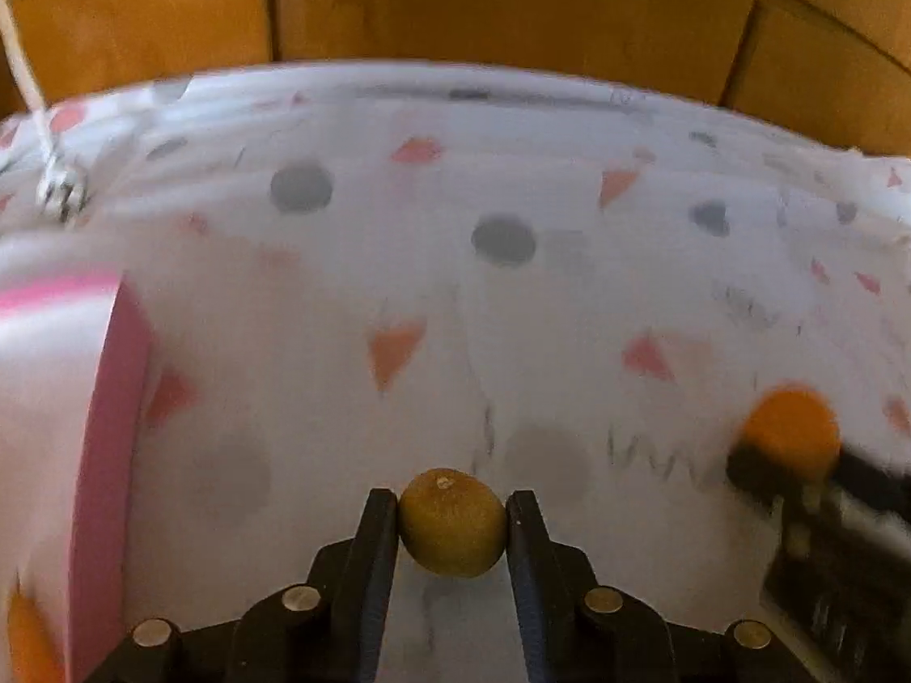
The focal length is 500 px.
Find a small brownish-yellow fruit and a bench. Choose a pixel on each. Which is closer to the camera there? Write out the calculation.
Small brownish-yellow fruit: pixel (451, 521), depth ≈ 10.8 cm
Bench: pixel (535, 309), depth ≈ 20.1 cm
Depths: 10.8 < 20.1
Answer: small brownish-yellow fruit
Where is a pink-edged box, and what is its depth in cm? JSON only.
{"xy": [110, 456], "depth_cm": 11.8}
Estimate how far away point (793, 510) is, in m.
0.117
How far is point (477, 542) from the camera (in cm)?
10.8
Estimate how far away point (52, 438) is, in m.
0.131
